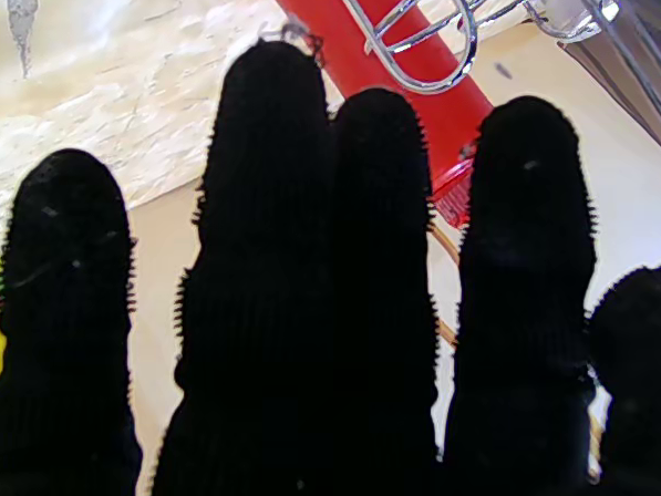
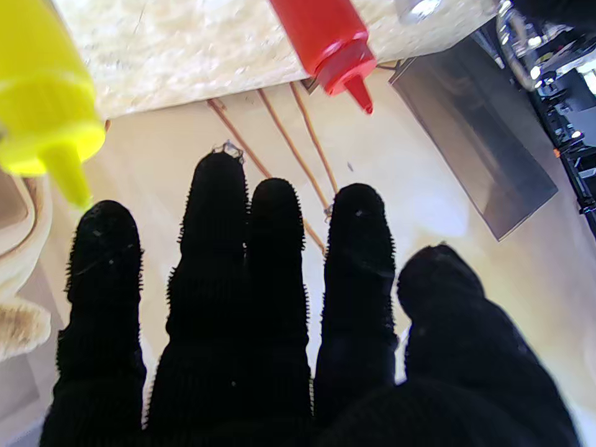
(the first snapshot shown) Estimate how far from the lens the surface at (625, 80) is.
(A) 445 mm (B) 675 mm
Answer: (B) 675 mm
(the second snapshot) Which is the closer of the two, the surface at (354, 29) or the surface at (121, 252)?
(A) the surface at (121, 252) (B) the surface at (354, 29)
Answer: (A) the surface at (121, 252)
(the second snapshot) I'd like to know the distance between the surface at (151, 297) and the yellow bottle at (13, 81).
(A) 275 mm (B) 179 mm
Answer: (A) 275 mm
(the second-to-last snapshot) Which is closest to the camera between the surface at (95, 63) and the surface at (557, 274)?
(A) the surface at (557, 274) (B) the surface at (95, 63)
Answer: (A) the surface at (557, 274)
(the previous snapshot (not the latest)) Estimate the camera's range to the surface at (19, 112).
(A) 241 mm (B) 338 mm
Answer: (A) 241 mm
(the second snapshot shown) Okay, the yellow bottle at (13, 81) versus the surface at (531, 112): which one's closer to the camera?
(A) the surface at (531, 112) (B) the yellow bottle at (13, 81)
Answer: (B) the yellow bottle at (13, 81)
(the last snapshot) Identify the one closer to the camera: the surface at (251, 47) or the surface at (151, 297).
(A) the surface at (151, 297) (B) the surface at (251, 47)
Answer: (A) the surface at (151, 297)
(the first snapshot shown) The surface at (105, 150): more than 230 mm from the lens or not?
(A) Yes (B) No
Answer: (A) Yes
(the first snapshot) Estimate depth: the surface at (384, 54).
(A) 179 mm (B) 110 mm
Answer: (A) 179 mm
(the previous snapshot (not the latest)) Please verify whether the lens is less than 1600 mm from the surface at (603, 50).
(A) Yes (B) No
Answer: (A) Yes
